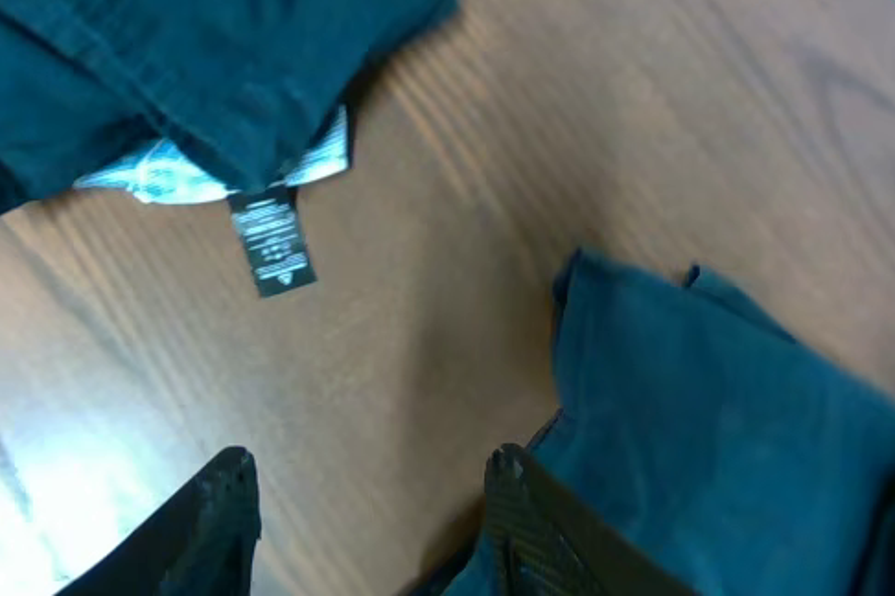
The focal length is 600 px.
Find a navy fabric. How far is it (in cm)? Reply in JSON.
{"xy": [730, 449], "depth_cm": 31.4}
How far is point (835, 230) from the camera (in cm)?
35.9
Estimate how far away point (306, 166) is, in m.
0.291
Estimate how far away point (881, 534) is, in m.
0.319
